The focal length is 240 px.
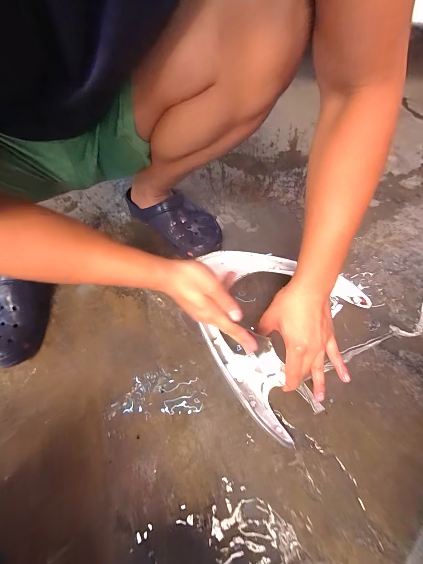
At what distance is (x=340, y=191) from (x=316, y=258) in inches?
3.31

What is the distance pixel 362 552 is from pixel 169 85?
0.62 meters

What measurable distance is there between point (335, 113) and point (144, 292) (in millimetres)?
417

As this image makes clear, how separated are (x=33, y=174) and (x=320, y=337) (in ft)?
1.61

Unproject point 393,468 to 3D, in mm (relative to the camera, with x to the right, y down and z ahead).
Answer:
(265, 272, 349)

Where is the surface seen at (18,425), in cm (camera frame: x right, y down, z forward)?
(-31.9, 23.8, 39.3)

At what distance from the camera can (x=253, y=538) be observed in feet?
1.05

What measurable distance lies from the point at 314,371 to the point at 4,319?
53.5 cm

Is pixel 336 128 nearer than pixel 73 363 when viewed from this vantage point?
Yes

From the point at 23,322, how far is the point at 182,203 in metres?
0.39

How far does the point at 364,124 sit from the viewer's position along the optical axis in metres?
0.26

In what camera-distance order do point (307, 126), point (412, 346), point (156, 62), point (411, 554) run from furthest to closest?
1. point (307, 126)
2. point (412, 346)
3. point (411, 554)
4. point (156, 62)

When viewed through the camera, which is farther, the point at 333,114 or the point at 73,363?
the point at 73,363

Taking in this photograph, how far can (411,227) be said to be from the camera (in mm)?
592

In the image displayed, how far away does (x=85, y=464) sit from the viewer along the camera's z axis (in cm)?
36.6

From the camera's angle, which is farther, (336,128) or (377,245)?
(377,245)

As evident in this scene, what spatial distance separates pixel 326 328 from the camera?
342 mm

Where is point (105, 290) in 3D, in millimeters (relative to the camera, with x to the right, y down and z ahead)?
(-226, 19, 509)

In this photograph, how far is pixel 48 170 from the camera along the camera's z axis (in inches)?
14.79

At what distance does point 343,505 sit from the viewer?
0.33 meters

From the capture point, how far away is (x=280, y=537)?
321mm

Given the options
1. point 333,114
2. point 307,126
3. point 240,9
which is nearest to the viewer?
point 240,9

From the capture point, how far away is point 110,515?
0.34 meters
